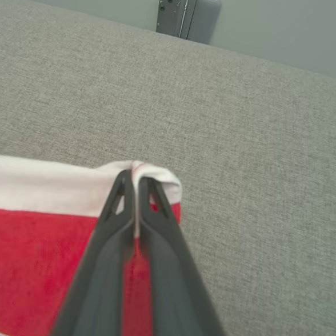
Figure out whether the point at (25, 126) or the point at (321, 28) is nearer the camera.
Of the point at (25, 126) and the point at (321, 28), the one nearer the lens is the point at (25, 126).

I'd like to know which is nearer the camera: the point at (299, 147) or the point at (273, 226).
Of the point at (299, 147) and the point at (273, 226), the camera is closer to the point at (273, 226).

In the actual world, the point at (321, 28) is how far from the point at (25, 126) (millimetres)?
Taking depth into account, the point at (321, 28) and the point at (25, 126) are 496 mm apart.

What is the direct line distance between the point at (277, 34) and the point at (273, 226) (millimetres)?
Between the point at (277, 34) and the point at (273, 226), the distance is 442 mm.

